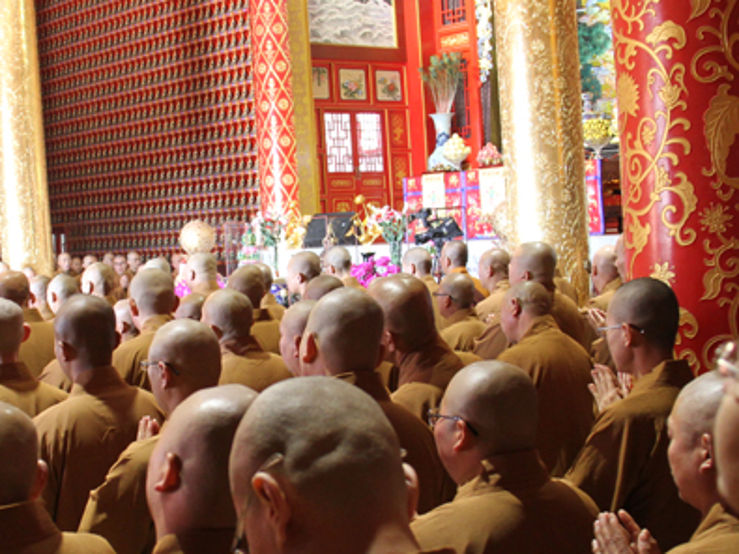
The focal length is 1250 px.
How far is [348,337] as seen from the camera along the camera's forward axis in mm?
3681

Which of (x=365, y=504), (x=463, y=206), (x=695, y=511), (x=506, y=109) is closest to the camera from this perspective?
(x=365, y=504)

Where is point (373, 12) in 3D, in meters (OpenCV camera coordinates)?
(0.04, -3.83, 18.35)

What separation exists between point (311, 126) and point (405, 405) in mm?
11911

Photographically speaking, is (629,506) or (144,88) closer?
(629,506)

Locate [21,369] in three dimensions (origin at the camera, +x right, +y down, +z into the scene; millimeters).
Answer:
(-1249, 331, 4397)

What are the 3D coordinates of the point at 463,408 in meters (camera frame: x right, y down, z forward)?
(0.20, 0.28, 2.65)

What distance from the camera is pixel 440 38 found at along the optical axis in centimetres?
1851

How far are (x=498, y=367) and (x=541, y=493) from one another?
278 mm

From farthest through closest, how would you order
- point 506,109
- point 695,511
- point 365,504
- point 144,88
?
point 144,88 > point 506,109 > point 695,511 > point 365,504

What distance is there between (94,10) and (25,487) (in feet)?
56.4

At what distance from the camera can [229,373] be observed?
4486mm

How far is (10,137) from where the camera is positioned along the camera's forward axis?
1418 cm

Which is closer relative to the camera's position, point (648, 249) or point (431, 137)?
point (648, 249)

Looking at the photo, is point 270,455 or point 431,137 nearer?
point 270,455

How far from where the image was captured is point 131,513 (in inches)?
122

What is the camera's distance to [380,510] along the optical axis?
1433mm

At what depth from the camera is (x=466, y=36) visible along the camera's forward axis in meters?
18.2

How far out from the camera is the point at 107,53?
18388 millimetres

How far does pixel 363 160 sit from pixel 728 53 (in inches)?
599

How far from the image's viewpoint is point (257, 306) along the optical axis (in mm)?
6450

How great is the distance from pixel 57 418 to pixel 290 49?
1241cm

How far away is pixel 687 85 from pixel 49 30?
1751 centimetres
